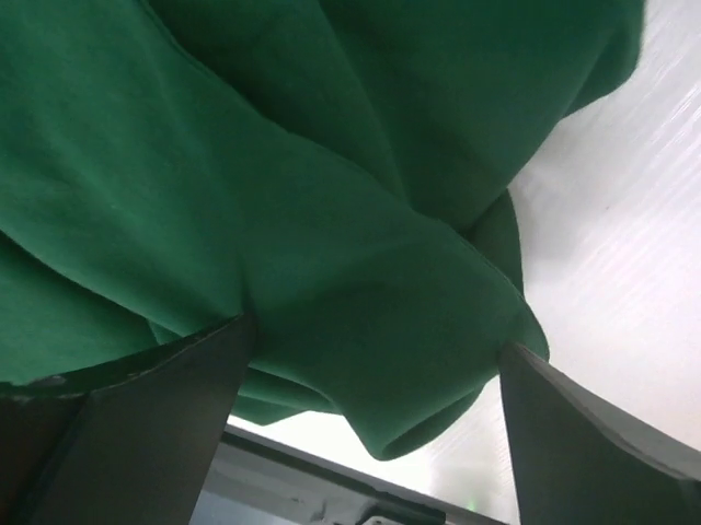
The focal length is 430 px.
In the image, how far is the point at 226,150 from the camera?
0.381 feet

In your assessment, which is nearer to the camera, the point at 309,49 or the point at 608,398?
the point at 309,49

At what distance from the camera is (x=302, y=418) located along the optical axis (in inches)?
12.05

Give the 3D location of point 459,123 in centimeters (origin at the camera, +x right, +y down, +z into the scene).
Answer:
(3.5, -4.7, 13.8)

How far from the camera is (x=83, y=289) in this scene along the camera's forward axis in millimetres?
157

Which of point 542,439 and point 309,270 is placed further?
point 309,270

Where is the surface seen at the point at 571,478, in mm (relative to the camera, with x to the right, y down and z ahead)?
(45, 43, 86)

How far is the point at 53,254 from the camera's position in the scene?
139 millimetres

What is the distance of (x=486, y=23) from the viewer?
118mm

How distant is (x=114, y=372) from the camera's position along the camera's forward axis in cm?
8.0

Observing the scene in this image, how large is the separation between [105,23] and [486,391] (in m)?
0.247

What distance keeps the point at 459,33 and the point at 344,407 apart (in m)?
0.125

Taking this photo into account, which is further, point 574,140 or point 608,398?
point 608,398

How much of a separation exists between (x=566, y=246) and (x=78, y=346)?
0.202 meters

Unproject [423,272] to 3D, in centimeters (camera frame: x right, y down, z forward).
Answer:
(2.3, 0.1, 13.7)

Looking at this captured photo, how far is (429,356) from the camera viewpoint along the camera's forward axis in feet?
0.471

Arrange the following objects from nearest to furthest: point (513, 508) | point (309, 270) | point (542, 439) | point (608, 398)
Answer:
point (542, 439) < point (309, 270) < point (608, 398) < point (513, 508)

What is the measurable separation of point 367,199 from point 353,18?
5.2 cm

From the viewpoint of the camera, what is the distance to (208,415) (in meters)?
0.114

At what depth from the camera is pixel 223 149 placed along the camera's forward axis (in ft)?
0.380

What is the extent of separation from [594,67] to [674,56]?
0.024 meters

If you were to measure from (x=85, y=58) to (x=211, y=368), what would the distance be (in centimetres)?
8.5

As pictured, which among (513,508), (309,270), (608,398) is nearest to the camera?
(309,270)
